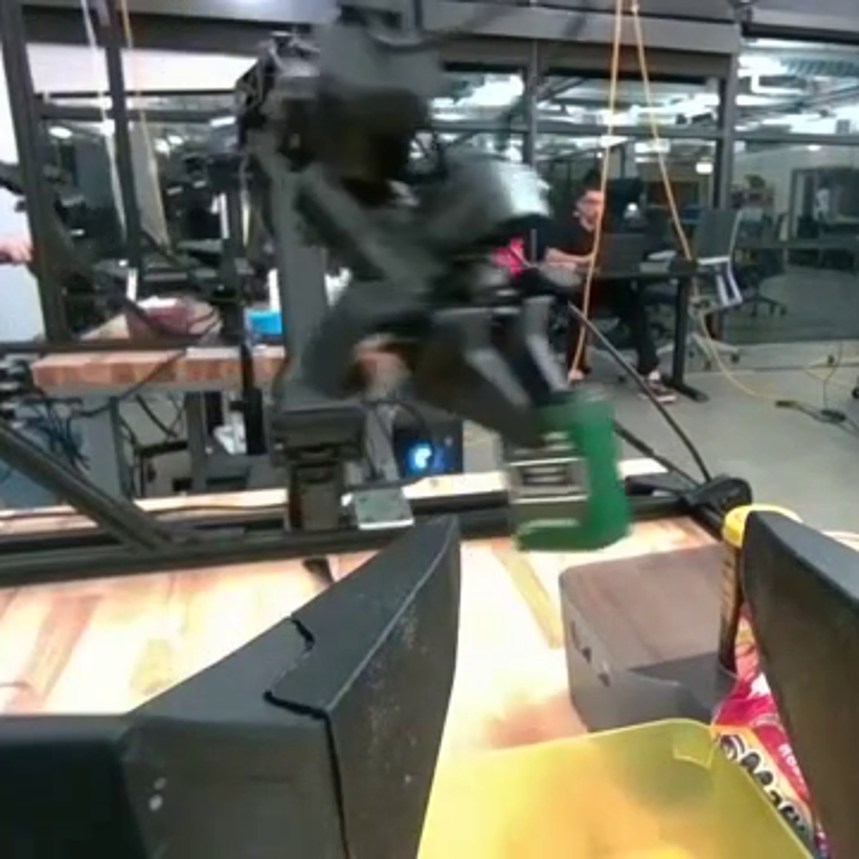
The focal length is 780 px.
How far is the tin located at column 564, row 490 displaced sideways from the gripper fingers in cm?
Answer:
Left: 0.2 centimetres
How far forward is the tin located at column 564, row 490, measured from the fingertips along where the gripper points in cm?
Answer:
Approximately 25.5 centimetres
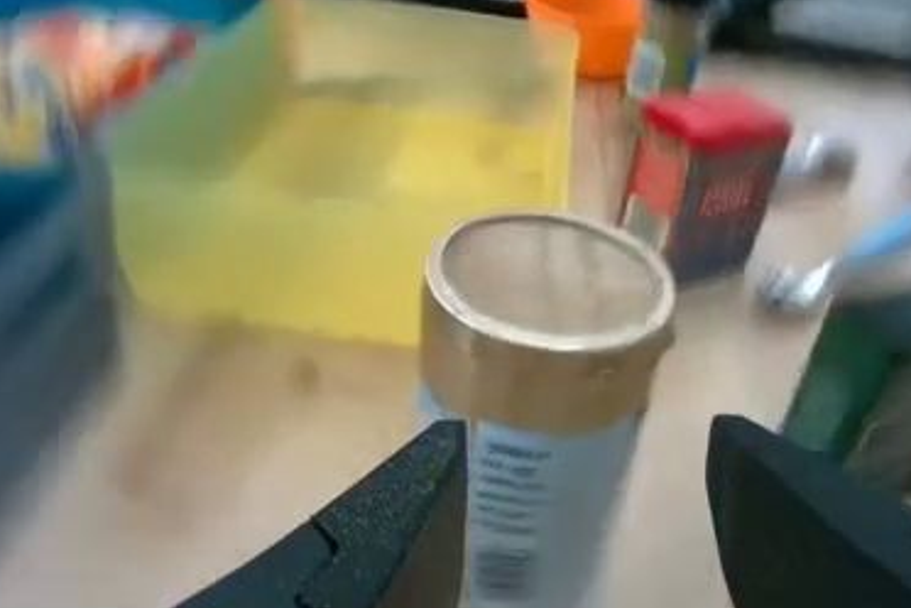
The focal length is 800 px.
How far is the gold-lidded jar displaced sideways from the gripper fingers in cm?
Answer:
Left: 0.5 centimetres
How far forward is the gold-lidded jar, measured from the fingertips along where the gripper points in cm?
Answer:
Approximately 5.8 centimetres
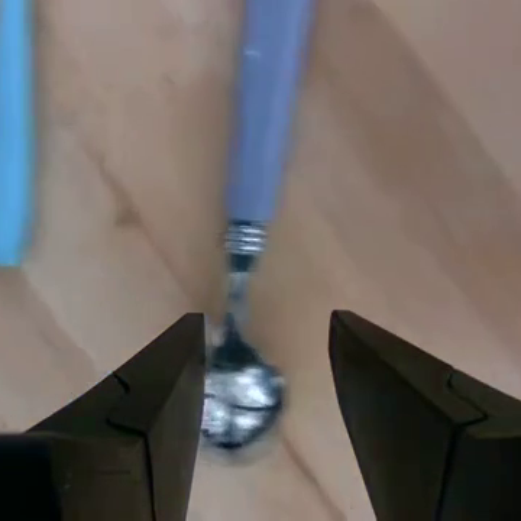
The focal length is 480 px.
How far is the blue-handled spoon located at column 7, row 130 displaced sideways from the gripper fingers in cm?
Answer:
Left: 7.7 centimetres
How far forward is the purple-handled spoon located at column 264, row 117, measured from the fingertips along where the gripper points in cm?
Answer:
Approximately 2.9 centimetres
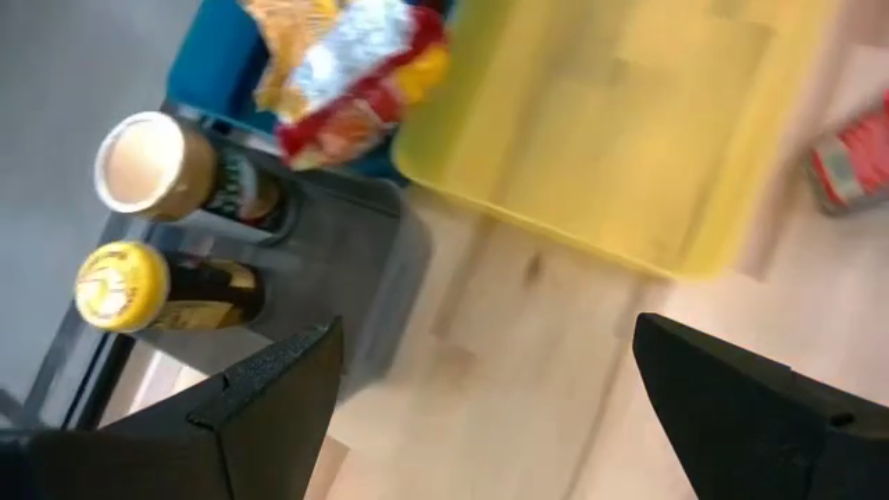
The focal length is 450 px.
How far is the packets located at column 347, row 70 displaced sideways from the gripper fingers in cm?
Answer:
Left: 6.1 centimetres
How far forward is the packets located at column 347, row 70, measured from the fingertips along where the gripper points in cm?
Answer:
Approximately 14.7 centimetres
